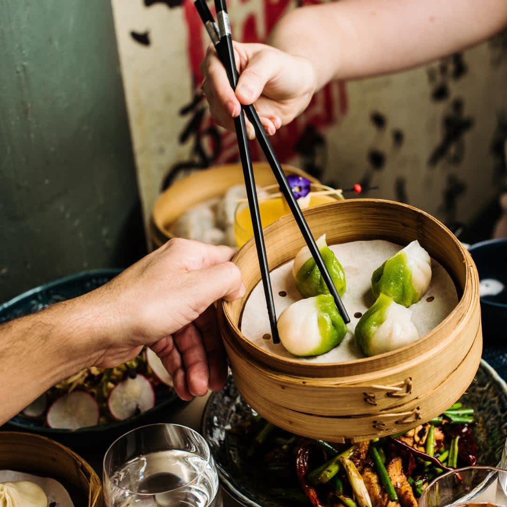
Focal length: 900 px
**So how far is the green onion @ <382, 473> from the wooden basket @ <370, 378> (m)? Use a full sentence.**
The segment joining the green onion @ <382, 473> and the wooden basket @ <370, 378> has a length of 0.135 meters.

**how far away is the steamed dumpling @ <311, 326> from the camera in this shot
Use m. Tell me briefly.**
The steamed dumpling @ <311, 326> is at a depth of 0.632 meters.

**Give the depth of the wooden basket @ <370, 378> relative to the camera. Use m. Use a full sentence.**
The distance from the camera to the wooden basket @ <370, 378> is 0.592 meters.

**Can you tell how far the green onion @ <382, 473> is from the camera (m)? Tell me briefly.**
The green onion @ <382, 473> sits 0.692 meters from the camera.

